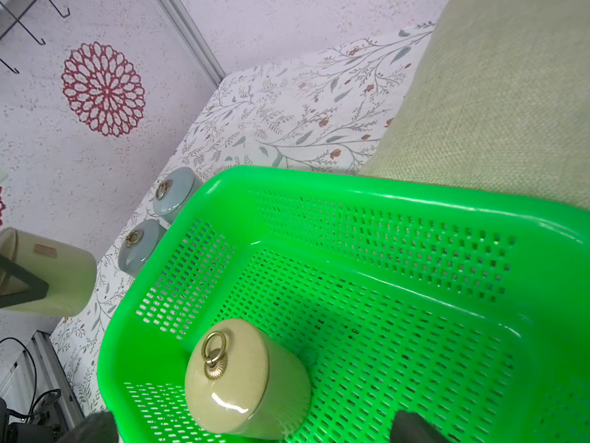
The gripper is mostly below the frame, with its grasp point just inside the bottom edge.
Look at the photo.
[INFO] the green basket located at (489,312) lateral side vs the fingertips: right
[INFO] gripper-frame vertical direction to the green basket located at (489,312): down
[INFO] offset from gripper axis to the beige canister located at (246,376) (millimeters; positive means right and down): (-6, 78)
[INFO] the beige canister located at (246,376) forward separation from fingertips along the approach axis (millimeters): 95
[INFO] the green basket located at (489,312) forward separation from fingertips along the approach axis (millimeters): 128
